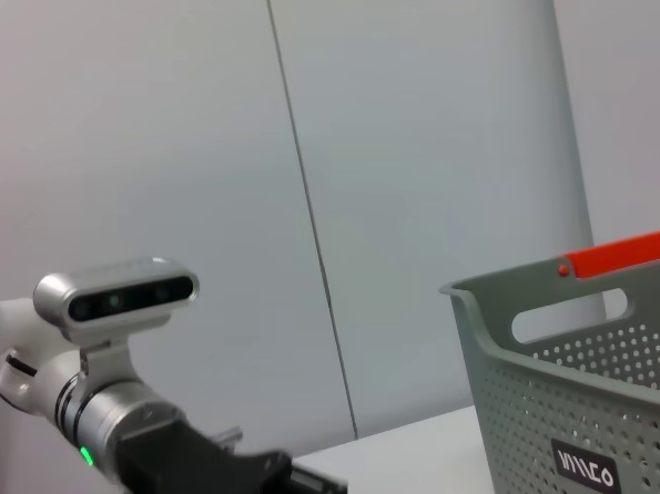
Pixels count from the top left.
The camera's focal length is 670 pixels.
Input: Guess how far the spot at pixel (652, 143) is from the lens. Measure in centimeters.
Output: 73.4 centimetres
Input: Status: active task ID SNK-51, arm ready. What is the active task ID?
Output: SNK-51
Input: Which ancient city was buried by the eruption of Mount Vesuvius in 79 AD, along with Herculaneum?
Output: Pompeii
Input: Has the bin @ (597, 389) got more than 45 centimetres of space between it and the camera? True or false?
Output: false
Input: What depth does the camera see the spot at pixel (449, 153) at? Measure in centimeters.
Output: 85.9 centimetres
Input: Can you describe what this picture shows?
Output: A robot arm with a silver camera mounted on it is on the left, and a grey basket with a red-orange handle is on the right, in front of plain pale panels.
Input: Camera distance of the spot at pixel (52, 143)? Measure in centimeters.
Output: 75.0 centimetres
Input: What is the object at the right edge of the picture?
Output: It is a grey basket with small holes in its sides.
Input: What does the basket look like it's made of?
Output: It seems to be made of plastic.
